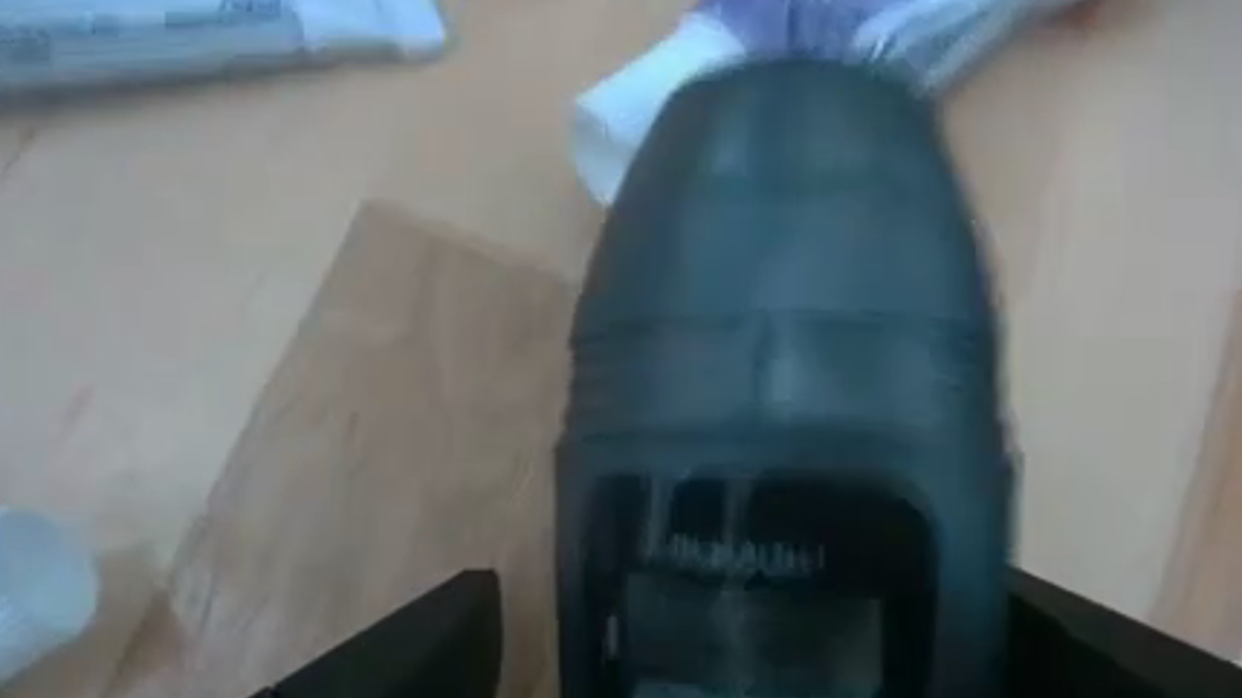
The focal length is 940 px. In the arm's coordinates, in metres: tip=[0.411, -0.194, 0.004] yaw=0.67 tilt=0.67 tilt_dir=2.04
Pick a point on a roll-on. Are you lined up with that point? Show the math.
Roll-on: at (783, 447)
Going straight down, the gripper lands at: (744, 589)
Error right in the image ~ -0.005 m (measured parallel to the ground, though from here the point appears right of the landing spot)
Error up in the image ~ 0.007 m
Image right, in the arm's axes = (cos(yaw), sin(yaw)) = (cos(0.67), sin(0.67)) = (0.784, 0.621)
Image up, in the arm's axes = (-sin(yaw), cos(yaw)) = (-0.621, 0.784)
Move = error right * image right + error up * image up = -0.005 * (0.784, 0.621) + 0.007 * (-0.621, 0.784) = (-0.008, 0.002) m
Target = tip + move = (0.411, -0.194) + (-0.008, 0.002) = (0.403, -0.192) m
Length of the move = sqrt((-0.008)**2 + 0.002**2) = 0.008 m
Lined up (within 0.02 m)? 0.008 < 0.02, so yes
